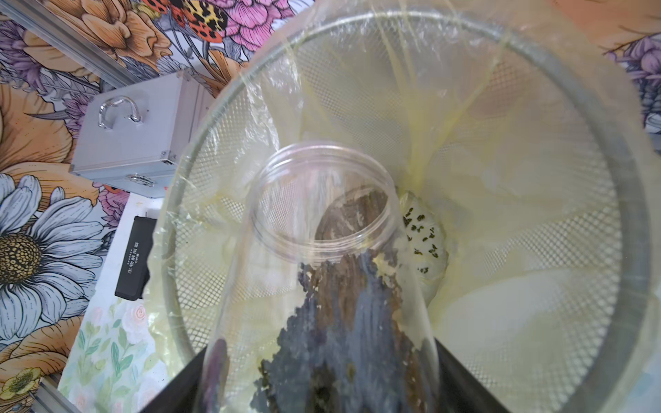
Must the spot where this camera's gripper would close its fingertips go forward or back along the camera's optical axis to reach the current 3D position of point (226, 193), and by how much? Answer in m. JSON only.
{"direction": "forward", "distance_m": 0.110}

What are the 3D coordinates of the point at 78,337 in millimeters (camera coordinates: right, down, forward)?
(-590, 271, 553)

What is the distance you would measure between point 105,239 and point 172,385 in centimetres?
77.1

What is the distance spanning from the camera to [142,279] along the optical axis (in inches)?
20.28

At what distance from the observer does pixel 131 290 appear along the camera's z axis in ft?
1.679

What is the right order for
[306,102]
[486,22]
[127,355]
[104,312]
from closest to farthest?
[486,22] → [306,102] → [127,355] → [104,312]

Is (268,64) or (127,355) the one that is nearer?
(268,64)

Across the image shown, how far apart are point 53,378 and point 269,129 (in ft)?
2.779

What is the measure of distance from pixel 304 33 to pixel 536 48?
14.0cm

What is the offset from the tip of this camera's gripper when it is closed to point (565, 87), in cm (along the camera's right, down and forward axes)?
(12.2, -11.2, 2.3)

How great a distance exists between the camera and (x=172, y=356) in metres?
0.150

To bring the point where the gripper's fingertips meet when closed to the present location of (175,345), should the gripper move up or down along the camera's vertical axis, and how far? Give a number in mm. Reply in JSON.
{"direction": "down", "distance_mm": 29}

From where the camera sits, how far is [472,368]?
0.143 metres

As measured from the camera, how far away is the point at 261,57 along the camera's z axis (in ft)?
0.570

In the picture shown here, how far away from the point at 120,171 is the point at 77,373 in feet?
1.564

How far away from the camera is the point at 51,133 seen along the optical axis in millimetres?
498

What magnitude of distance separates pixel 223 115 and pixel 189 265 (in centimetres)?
11.3

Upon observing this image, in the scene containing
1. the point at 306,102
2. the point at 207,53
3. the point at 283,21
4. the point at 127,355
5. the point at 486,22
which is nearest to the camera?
the point at 486,22

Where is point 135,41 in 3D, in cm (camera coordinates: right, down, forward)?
(-36.9, -31.9, 45.3)

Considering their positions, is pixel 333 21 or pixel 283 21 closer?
pixel 333 21

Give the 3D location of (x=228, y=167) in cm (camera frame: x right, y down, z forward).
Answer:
(-8.4, -3.9, 20.1)

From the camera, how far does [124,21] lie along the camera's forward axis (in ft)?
1.354

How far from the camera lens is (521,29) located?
4.92 inches

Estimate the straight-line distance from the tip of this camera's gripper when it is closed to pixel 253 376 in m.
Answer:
0.052

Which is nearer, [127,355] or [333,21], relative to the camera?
[333,21]

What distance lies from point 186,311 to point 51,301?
672 mm

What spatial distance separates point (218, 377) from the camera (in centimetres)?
8.2
